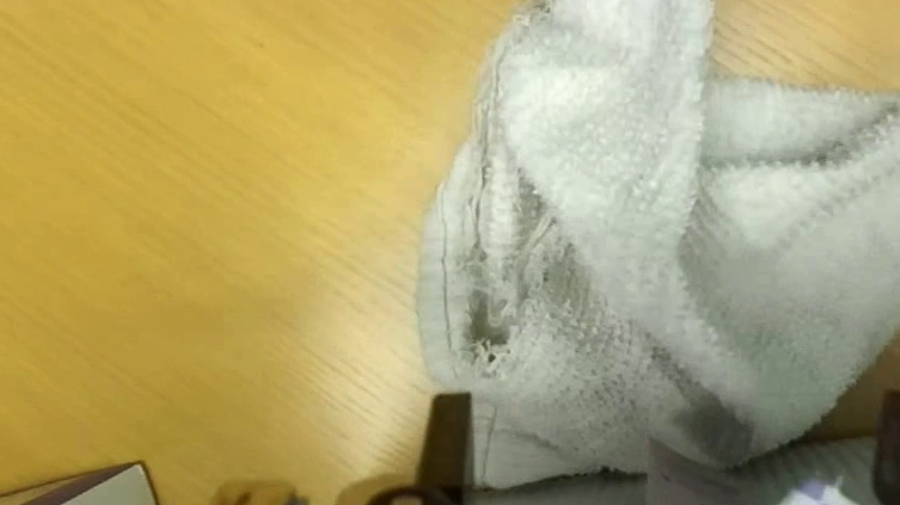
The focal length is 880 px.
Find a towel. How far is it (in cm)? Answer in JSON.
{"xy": [600, 211], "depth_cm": 26.5}
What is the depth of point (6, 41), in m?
0.392
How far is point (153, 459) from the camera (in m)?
0.417
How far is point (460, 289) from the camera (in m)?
0.350
